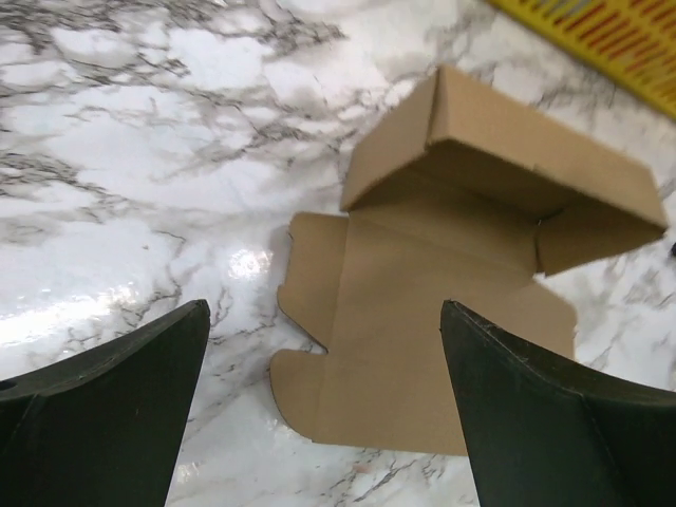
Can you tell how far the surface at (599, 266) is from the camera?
Estimated at 15.0 inches.

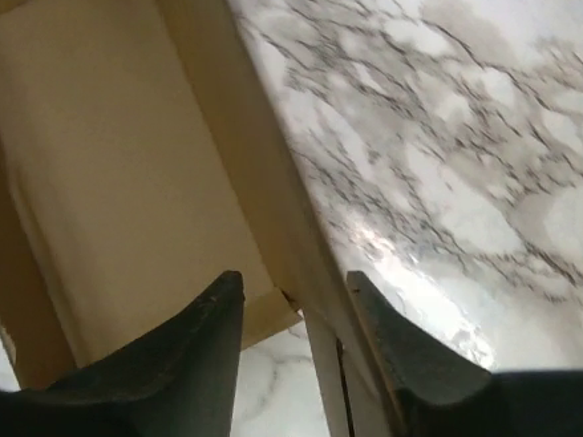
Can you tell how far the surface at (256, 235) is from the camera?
Estimated at 9.4 inches.

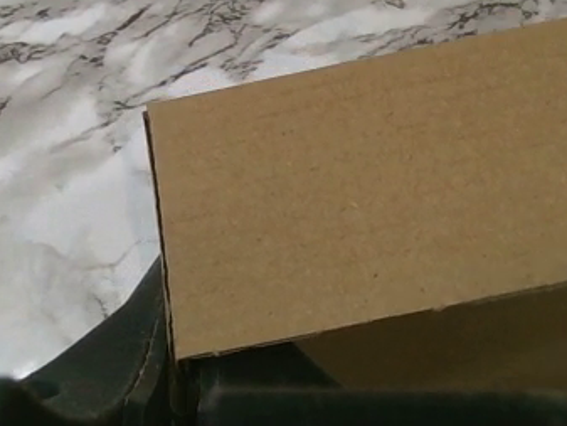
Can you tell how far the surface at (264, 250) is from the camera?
Estimated at 3.5 inches.

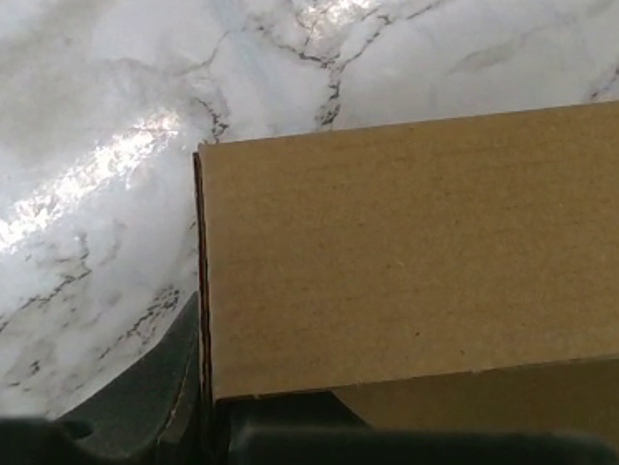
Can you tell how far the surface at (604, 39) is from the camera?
Estimated at 7.6 inches.

